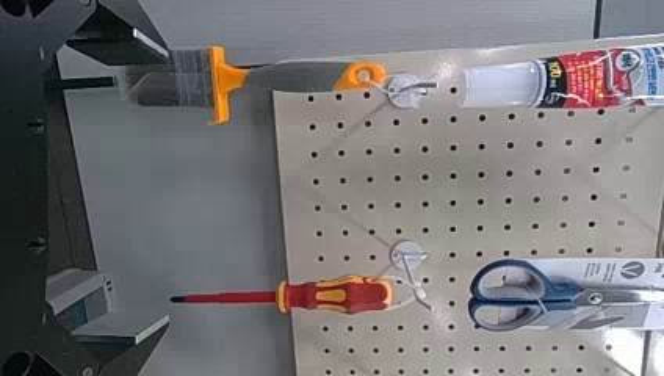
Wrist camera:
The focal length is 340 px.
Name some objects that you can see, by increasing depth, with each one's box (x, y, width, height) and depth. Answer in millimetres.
1. red and white tube: [462, 45, 202, 63], 239 mm
2. putty knife with orange handle: [128, 45, 259, 79], 275 mm
3. blue-handled scissors: [468, 260, 196, 72], 278 mm
4. red and yellow screwdriver: [171, 276, 222, 39], 286 mm
5. white pegboard hook: [387, 74, 51, 34], 330 mm
6. beige pegboard: [274, 38, 390, 338], 360 mm
7. white pegboard hook: [390, 241, 44, 71], 368 mm

